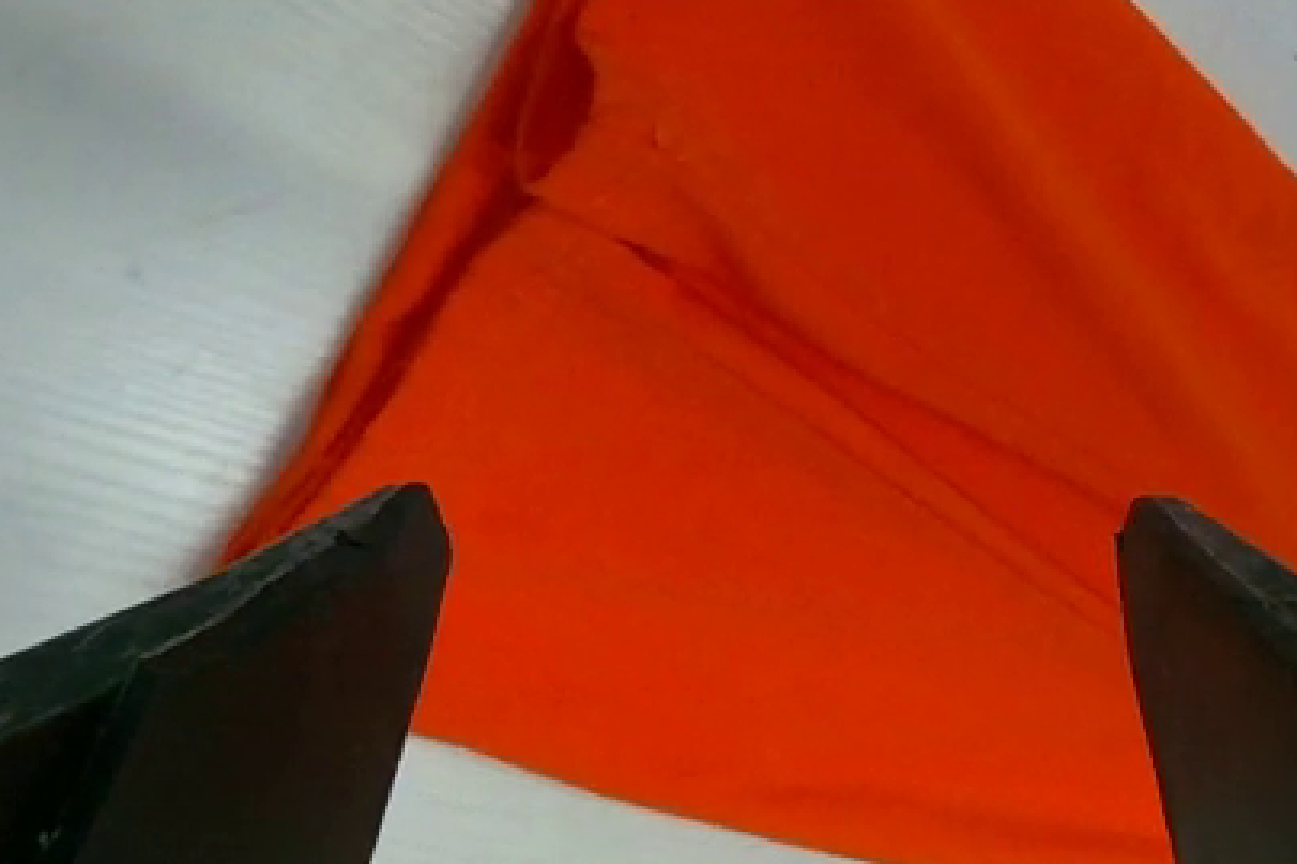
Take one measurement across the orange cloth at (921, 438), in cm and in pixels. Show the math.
Actual size ≈ 23.4 cm
Edge pixels: (597, 788), (1229, 108)
Apparent size = √((1229 - 597)² + (788 - 108)²) = 928 px
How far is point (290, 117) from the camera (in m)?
0.216
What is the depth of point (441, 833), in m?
0.280
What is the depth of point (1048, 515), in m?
0.346
